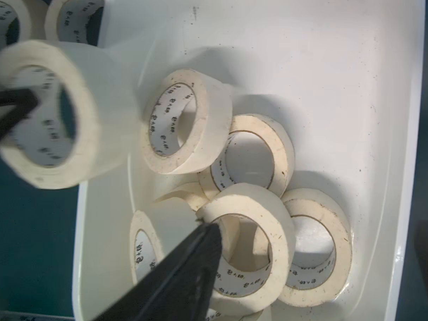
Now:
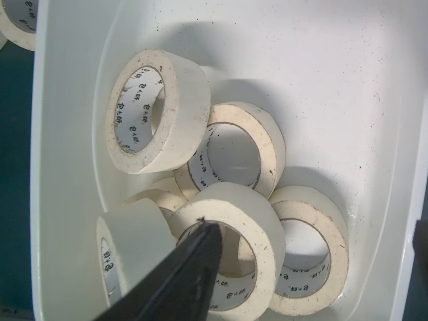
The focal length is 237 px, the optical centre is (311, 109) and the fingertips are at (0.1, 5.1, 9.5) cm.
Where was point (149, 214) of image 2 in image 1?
[179, 208]
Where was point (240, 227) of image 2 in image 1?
[258, 218]
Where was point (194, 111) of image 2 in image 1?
[220, 120]
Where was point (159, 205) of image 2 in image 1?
[187, 202]
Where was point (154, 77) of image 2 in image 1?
[184, 92]
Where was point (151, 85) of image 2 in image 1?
[180, 99]
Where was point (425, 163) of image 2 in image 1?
[412, 161]
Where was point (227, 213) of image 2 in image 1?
[247, 206]
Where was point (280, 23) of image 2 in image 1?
[291, 47]
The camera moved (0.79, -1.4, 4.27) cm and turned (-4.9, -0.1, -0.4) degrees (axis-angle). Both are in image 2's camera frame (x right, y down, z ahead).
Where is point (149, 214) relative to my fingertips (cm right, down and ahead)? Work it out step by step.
In image 1: (179, 208)
Lens distortion: small
With the camera's turn undone = (179, 208) rotated by (4.9, 0.1, 0.4) degrees = (183, 184)
Shift in x = 183 - 149 = 34 px
Pixels from centre = 183 - 311 = -128 px
Depth = (focal length × move right - pixels from centre × move ahead) / shift = (237 × 0.79 - (-128) × 4.27) / 34 = (187.23 - (-546.56)) / 34 = 733.79 / 34 = 21.6 cm
Right of the camera ≈ -14.8 cm
Down from the camera ≈ 9.0 cm
From the fingertips = (right, down, depth) - fingertips = (-14.8, 9.0, 21.6) - (0.1, 5.1, 9.5) = (-14.9, 3.9, 12.1) cm
Between the fingers? no
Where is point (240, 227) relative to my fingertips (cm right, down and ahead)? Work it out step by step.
In image 1: (258, 218)
Lens distortion: small
With the camera's turn undone = (258, 218) rotated by (4.9, 0.1, 0.4) degrees = (260, 194)
Shift in y = 194 - 227 = -33 px
Pixels from centre = 194 - 109 = 85 px
Depth = (focal length × move down - pixels from centre × move ahead) / shift = (237 × (-1.4) - 85 × 4.27) / (-33) = (-331.8 - 362.95) / (-33) = -694.75 / (-33) = 21.1 cm
Right of the camera ≈ -6.3 cm
Down from the camera ≈ 9.8 cm
From the fingertips = (right, down, depth) - fingertips = (-6.3, 9.8, 21.1) - (0.1, 5.1, 9.5) = (-6.4, 4.7, 11.6) cm
Between the fingers? no
